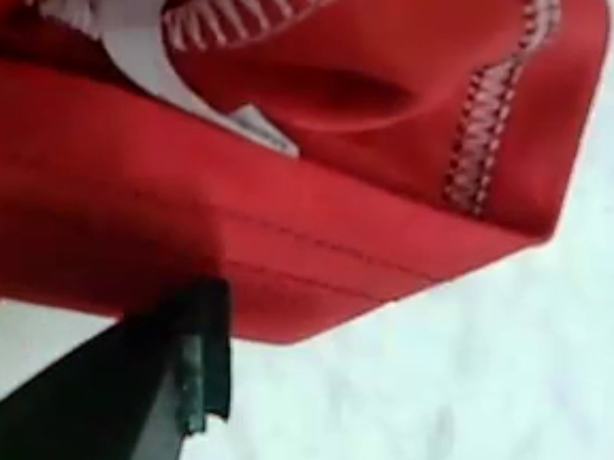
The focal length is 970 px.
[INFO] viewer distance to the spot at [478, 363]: 17.0 centimeters
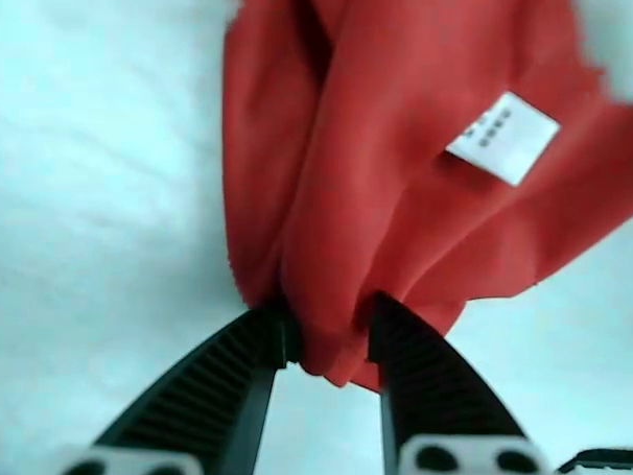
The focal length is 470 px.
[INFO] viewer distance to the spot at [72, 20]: 9.4 centimeters
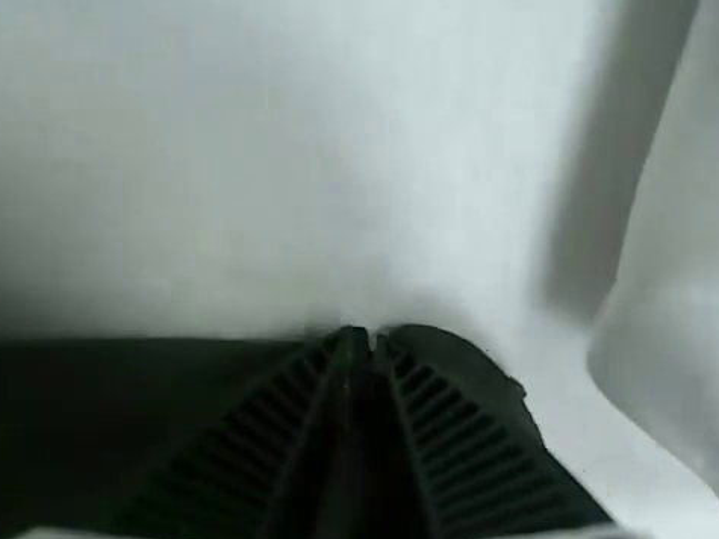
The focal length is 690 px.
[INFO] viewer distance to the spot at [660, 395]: 10.4 centimeters
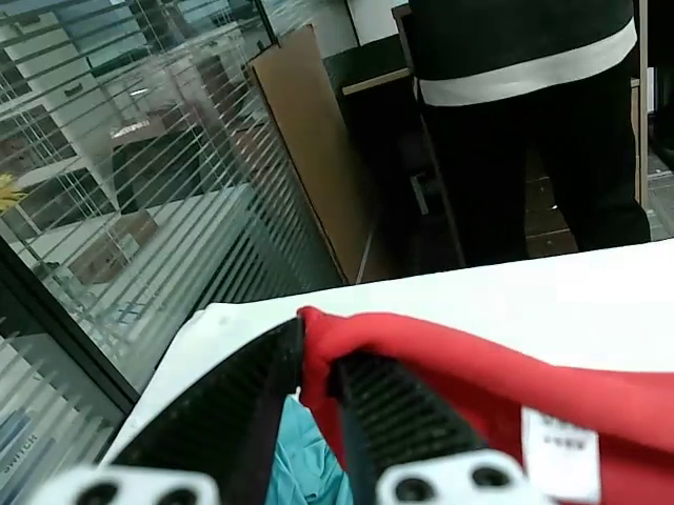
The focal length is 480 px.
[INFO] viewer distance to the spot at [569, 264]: 56.6 centimeters
